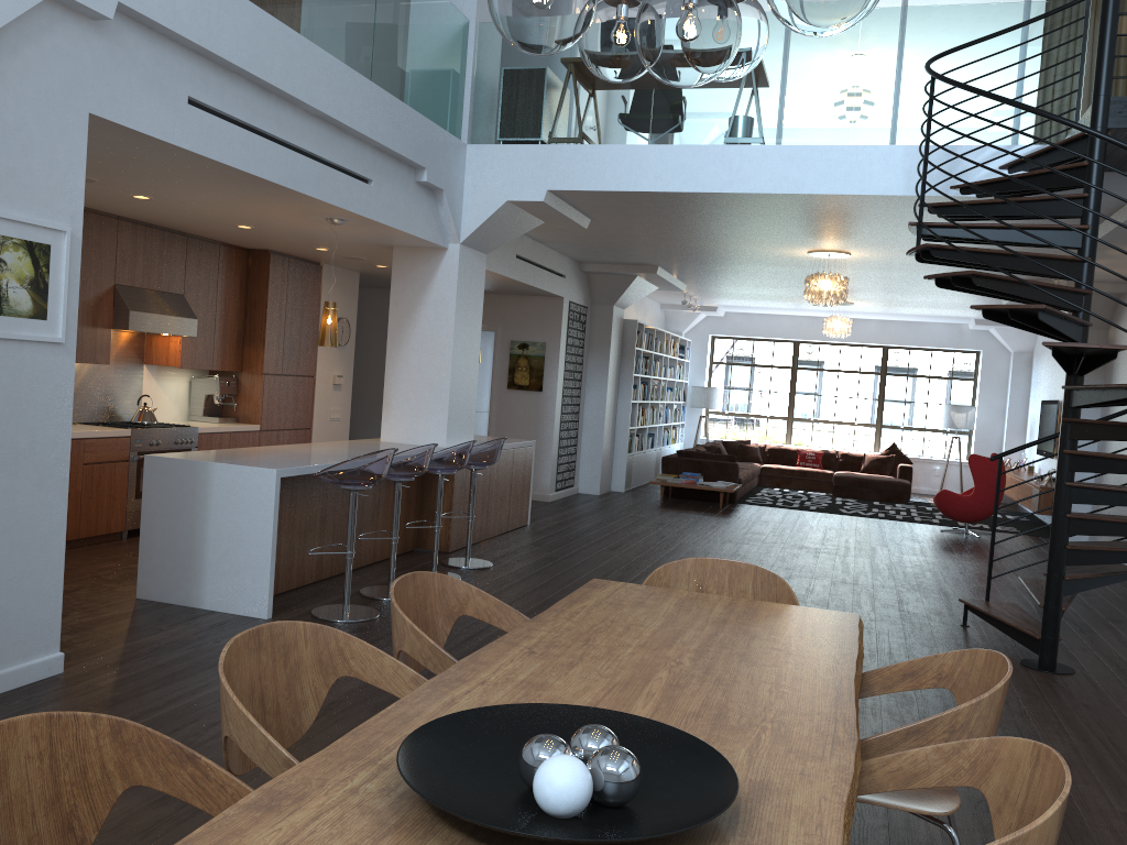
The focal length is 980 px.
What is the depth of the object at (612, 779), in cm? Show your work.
Endpoints: (615, 745), (615, 807)
Real size ≈ 10.6 cm
Size in the image = 807 - 745 = 62 px
Distance = focal length × real size / size in the image = 980 × 10.6 / 62 = 167.5 cm
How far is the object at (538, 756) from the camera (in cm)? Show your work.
Endpoints: (522, 778), (565, 740)
Real size ≈ 10.0 cm
Size in the image = √((565 - 522)² + (778 - 740)²) = 57 px
Distance = focal length × real size / size in the image = 980 × 10.0 / 57 = 171.9 cm
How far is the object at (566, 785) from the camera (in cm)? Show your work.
Endpoints: (562, 753), (562, 818)
Real size ≈ 10.9 cm
Size in the image = 818 - 753 = 65 px
Distance = focal length × real size / size in the image = 980 × 10.9 / 65 = 164.3 cm
